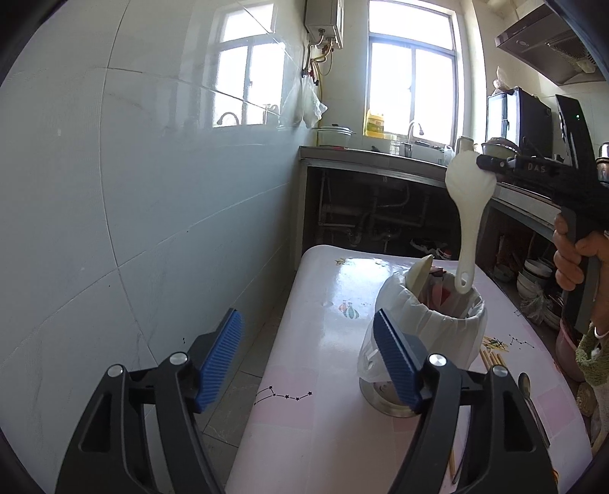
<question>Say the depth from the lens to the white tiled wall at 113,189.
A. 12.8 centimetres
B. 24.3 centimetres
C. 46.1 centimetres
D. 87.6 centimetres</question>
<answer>B.</answer>
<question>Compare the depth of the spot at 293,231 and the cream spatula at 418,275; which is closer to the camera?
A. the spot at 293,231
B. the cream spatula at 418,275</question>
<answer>B.</answer>
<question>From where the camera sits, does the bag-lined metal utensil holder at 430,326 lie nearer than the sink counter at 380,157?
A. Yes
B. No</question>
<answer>A.</answer>
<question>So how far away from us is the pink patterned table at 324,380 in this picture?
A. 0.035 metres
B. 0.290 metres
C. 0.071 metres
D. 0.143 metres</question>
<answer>B.</answer>
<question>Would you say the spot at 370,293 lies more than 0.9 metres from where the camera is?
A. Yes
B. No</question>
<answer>B.</answer>
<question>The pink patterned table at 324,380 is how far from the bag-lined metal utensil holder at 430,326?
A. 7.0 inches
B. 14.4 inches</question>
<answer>A.</answer>
